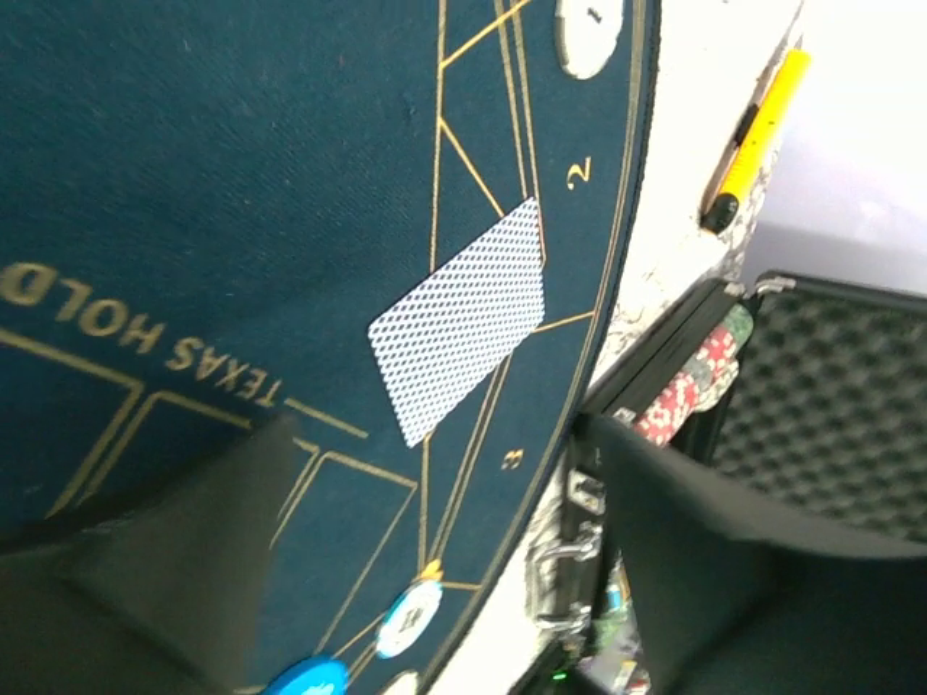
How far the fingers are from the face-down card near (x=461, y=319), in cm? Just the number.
6.9
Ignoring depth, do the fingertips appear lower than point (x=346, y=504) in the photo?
no
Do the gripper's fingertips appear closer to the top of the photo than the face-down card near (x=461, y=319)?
no
